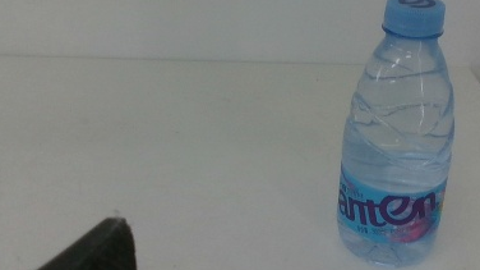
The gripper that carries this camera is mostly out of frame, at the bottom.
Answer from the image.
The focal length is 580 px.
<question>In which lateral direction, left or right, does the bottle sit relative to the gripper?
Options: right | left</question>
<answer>right</answer>
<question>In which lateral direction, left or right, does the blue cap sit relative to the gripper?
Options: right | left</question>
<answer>right</answer>
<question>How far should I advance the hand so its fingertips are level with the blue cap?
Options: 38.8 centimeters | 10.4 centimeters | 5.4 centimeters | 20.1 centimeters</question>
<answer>20.1 centimeters</answer>
